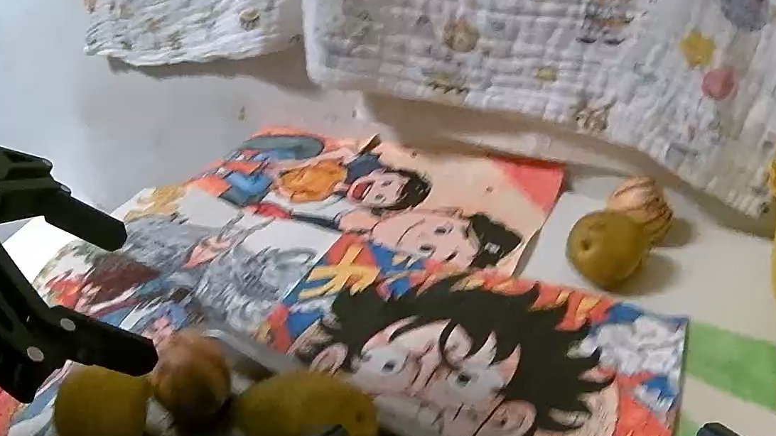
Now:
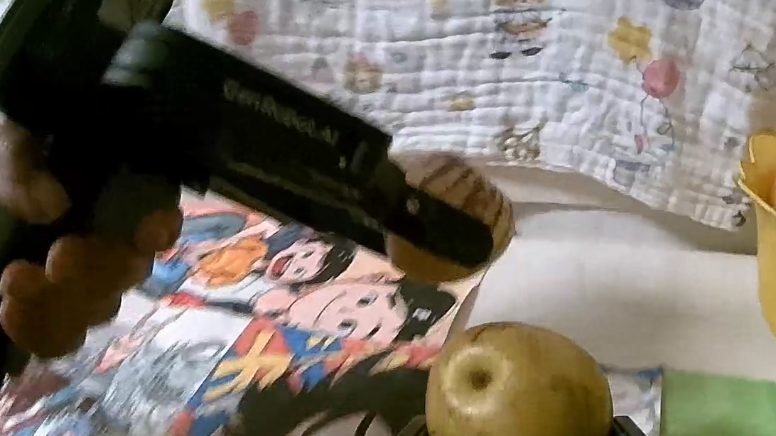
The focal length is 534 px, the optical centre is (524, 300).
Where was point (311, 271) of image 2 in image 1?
[391, 199]
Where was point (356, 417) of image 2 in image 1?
[439, 324]
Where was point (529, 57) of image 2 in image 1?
[610, 46]
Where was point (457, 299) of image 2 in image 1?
[522, 239]
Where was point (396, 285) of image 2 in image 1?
[469, 220]
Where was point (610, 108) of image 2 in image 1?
[672, 100]
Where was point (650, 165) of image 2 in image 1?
[697, 153]
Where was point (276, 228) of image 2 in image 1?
[354, 156]
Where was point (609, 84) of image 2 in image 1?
[674, 81]
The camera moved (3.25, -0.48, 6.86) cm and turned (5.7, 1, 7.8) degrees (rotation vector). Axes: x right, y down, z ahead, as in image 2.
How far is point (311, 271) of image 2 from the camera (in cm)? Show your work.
Same point in image 1: (391, 199)
Lens distortion: too large to triangulate
Depth: about 39.7 cm
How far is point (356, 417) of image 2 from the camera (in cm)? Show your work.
Same point in image 1: (439, 324)
Lens distortion: too large to triangulate
Depth: about 26.1 cm
